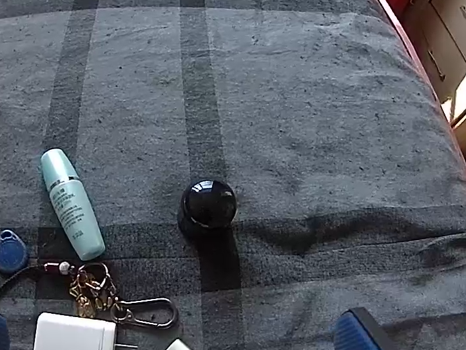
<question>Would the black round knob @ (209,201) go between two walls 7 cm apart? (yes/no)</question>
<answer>Yes</answer>
